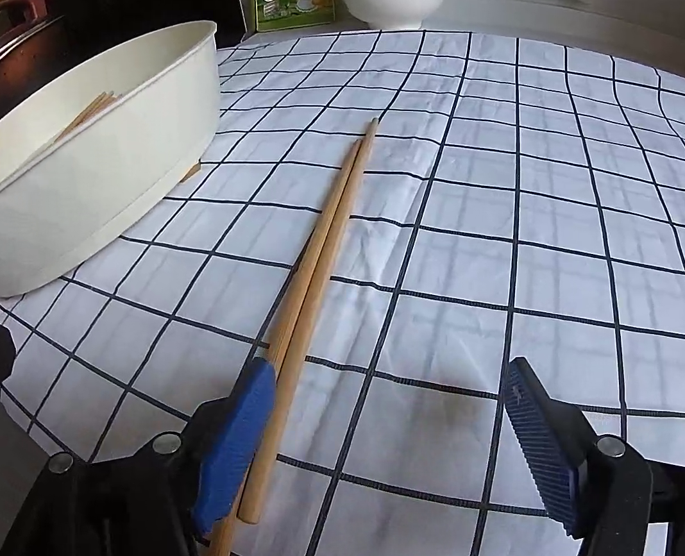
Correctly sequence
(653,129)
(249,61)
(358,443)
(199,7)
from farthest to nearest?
1. (199,7)
2. (249,61)
3. (653,129)
4. (358,443)

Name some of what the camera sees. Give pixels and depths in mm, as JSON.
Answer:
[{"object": "checked cloth", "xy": [580, 234], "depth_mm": 165}]

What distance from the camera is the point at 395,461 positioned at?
11.6 cm

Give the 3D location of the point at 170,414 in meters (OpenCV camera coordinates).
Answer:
(-0.067, 0.052, 0.135)

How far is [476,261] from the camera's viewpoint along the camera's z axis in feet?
0.539

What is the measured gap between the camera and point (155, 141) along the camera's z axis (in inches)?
7.53

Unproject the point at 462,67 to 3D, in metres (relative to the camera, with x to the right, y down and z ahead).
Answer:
(0.103, -0.190, 0.306)

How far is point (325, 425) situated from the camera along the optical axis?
0.417 ft

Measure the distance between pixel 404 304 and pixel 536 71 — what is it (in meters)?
0.279

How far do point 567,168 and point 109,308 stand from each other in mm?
264

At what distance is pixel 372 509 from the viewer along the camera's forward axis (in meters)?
0.106

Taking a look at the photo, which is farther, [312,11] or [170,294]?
[312,11]

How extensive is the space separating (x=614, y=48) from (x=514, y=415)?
533 mm

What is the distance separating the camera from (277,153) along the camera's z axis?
24.3 cm

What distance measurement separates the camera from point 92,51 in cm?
57.7

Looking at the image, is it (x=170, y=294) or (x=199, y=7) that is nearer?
(x=170, y=294)

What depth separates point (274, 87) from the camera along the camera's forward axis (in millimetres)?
327

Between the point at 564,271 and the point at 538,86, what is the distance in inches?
8.37
